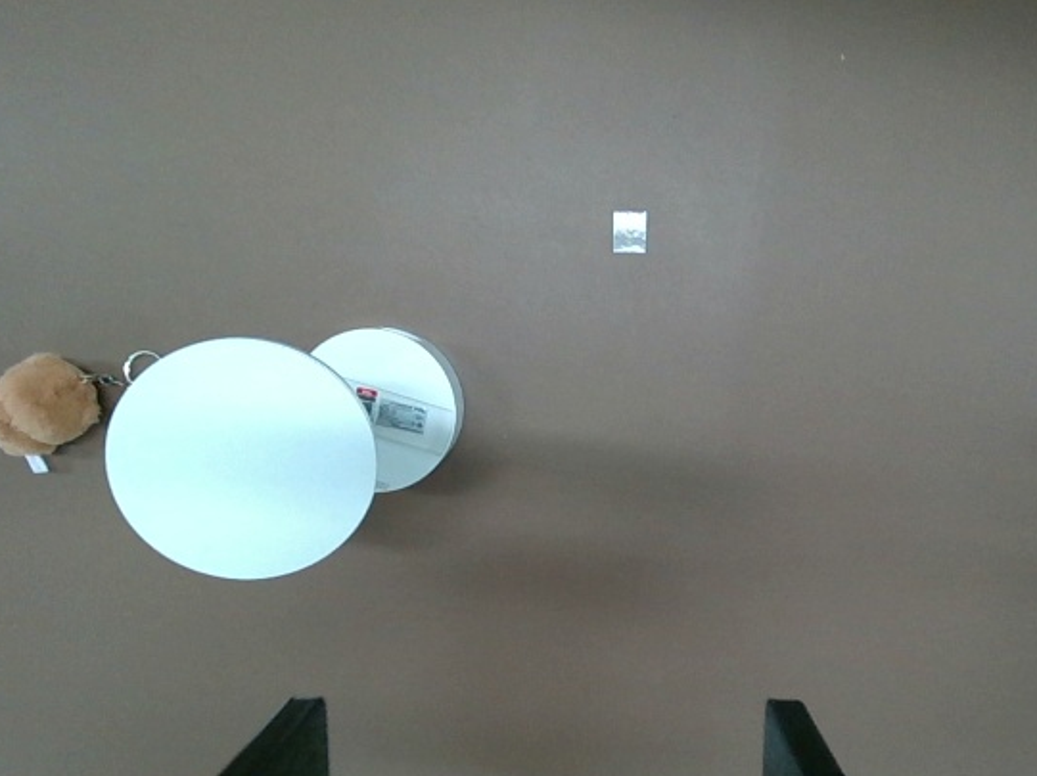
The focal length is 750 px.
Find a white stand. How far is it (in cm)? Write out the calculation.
Position in the image: (407, 384)
Endpoints: (367, 329), (432, 467)
Size in pixels = √((432 − 367)² + (467 − 329)²) = 153 px
Real size ≈ 10.7 cm
Depth = focal length × real size / size in pixels = 750 × 10.7 / 153 = 52.5 cm
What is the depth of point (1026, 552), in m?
0.592
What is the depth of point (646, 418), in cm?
56.4
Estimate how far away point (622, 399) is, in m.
0.561
